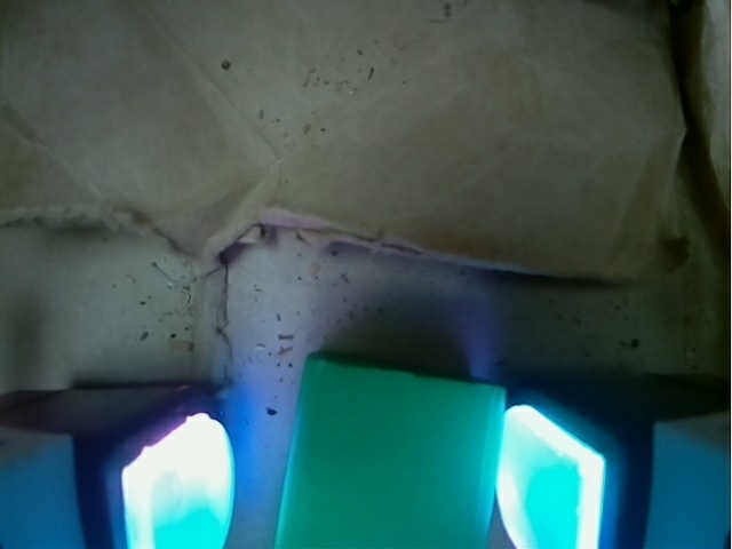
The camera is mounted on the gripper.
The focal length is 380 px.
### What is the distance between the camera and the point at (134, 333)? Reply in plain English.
The point at (134, 333) appears at a camera distance of 8.4cm.

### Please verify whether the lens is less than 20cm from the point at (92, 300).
yes

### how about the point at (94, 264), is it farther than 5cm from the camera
yes

